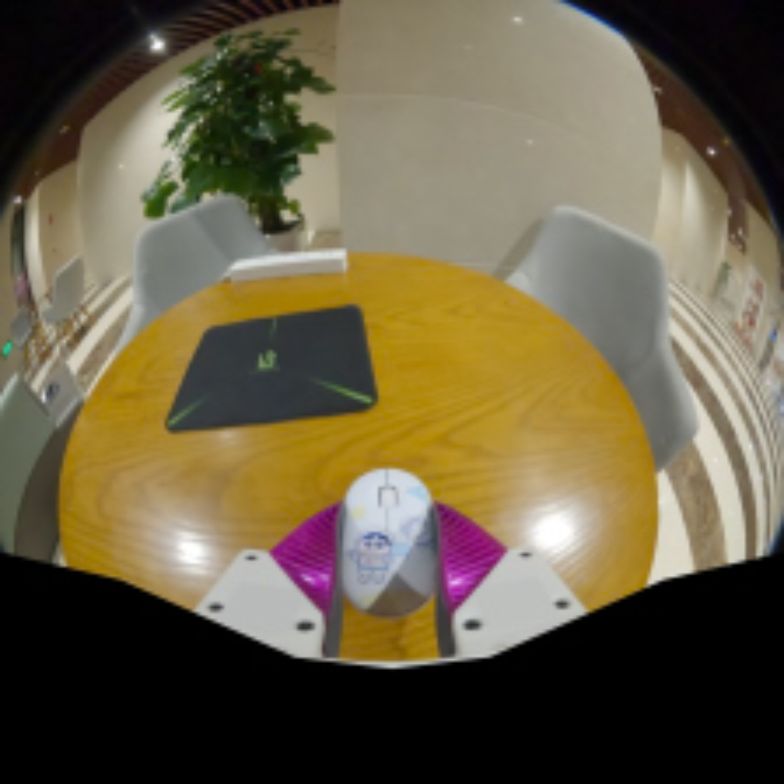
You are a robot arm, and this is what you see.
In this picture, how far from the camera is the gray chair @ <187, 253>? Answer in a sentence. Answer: The camera's distance to the gray chair @ <187, 253> comes out to 0.855 m.
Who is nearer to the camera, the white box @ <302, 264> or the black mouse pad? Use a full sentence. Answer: Checking the white box @ <302, 264> against the black mouse pad, the one with less depth is the black mouse pad.
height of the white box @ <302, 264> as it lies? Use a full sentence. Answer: In this pose, the height of the white box @ <302, 264> is 0.030 m.
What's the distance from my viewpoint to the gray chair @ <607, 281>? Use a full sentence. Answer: The camera sees the gray chair @ <607, 281> at a depth of 0.794 m.
